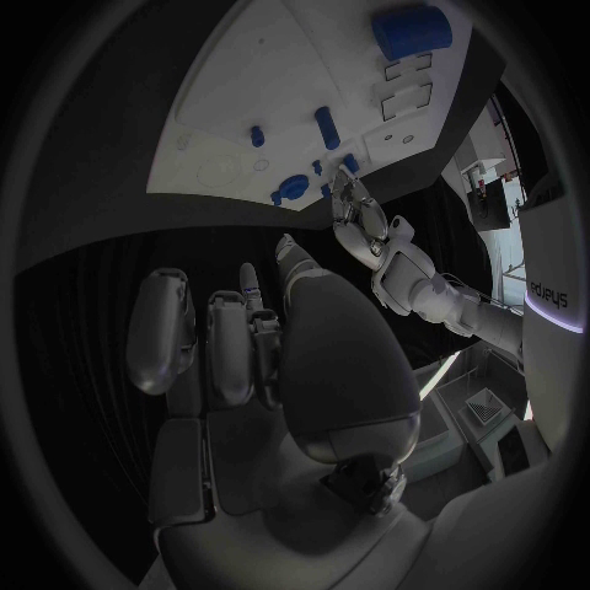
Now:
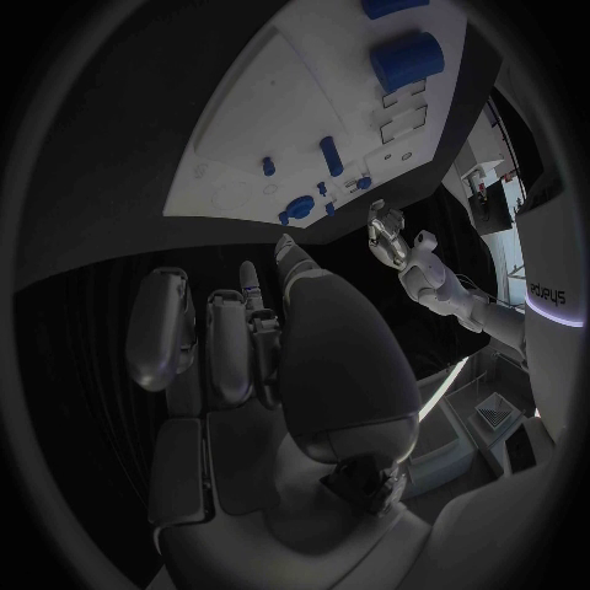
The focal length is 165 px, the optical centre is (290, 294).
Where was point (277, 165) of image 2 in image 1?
[266, 135]
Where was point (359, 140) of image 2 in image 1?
[358, 116]
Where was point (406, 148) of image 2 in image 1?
[408, 129]
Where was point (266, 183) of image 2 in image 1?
[256, 158]
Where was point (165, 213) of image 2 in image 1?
[148, 189]
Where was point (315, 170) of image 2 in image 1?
[309, 144]
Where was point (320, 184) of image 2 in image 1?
[315, 163]
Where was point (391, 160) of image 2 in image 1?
[392, 142]
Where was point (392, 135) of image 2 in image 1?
[394, 113]
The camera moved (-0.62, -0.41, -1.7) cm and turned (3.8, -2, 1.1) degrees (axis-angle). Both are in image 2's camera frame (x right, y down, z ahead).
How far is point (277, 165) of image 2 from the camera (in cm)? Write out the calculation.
Match in image 1: (266, 135)
Lens distortion: too large to triangulate
Depth by eye: about 17.6 cm
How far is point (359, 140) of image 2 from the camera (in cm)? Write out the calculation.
Match in image 1: (358, 116)
Lens distortion: too large to triangulate
Depth by eye: about 18.7 cm
